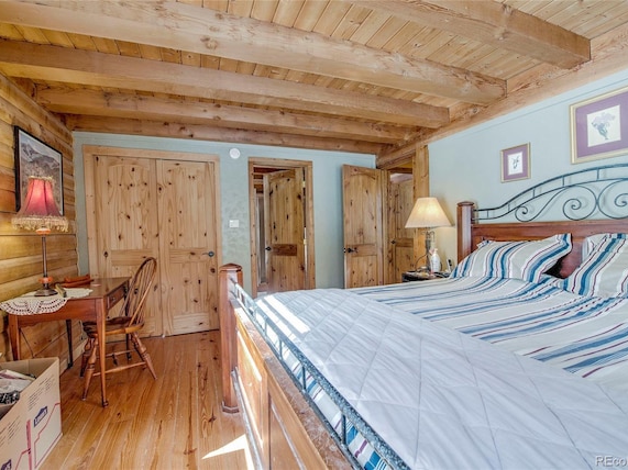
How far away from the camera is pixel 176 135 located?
332 cm

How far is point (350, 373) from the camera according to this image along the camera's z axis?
2.68 ft

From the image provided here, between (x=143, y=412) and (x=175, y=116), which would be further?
(x=175, y=116)

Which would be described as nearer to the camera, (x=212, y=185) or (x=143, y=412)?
(x=143, y=412)

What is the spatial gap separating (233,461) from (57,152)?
2876 mm

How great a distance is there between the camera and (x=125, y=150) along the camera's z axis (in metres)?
3.26

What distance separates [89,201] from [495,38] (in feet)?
12.3

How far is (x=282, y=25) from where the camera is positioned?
1.82m

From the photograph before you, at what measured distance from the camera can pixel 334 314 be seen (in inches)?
54.9

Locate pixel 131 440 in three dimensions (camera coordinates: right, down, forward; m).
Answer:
(-1.00, 1.13, 1.67)

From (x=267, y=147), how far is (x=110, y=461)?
324 cm

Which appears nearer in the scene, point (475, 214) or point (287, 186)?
point (475, 214)

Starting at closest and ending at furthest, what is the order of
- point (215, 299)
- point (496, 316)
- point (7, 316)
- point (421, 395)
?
1. point (421, 395)
2. point (496, 316)
3. point (7, 316)
4. point (215, 299)

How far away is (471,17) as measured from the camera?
1616mm

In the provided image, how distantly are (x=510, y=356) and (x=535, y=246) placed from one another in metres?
1.53

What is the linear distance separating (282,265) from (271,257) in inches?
16.0

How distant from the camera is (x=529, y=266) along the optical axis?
198 centimetres

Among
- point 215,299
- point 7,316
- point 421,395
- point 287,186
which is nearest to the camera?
point 421,395

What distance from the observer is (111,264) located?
10.7 feet

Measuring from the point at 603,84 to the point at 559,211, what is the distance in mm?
864

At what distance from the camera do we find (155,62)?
2.14 meters

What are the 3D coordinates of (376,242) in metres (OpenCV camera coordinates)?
(0.89, 0.10, 4.31)

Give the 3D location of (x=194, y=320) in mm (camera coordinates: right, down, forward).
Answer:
(-1390, 990, 3532)
